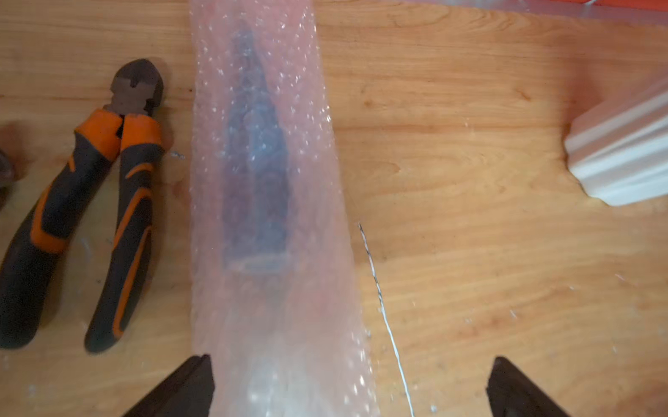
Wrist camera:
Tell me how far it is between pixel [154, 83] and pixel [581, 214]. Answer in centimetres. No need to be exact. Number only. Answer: 34
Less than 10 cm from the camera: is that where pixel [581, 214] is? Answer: Nope
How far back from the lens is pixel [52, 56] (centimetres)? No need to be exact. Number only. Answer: 20
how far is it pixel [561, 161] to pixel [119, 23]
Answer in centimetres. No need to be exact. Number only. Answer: 36
